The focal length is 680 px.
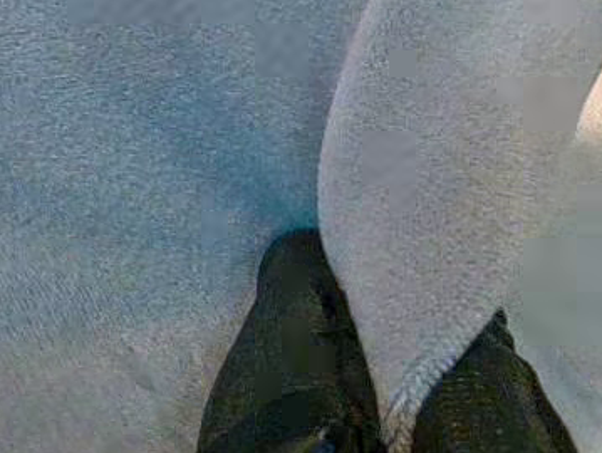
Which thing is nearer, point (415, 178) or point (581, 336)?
point (415, 178)

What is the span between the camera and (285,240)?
88 millimetres

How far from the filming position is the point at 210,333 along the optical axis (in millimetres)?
91

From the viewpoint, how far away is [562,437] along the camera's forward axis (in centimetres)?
6.5

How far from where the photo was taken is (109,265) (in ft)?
0.29

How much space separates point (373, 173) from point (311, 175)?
16mm

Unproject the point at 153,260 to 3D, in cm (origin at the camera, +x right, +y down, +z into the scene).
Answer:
(-2.0, 0.5, 9.2)

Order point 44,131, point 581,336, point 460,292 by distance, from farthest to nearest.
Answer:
1. point 581,336
2. point 44,131
3. point 460,292

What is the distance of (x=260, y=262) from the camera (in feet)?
0.30

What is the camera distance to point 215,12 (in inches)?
3.56

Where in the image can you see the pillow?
[460, 193]

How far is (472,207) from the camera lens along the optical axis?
7.1 centimetres

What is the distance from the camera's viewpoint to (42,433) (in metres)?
0.08

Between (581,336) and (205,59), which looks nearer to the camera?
(205,59)

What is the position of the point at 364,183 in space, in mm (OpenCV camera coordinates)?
(7, -5, 78)

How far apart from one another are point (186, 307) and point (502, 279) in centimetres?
4.3

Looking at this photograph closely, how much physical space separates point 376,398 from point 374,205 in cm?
2.2
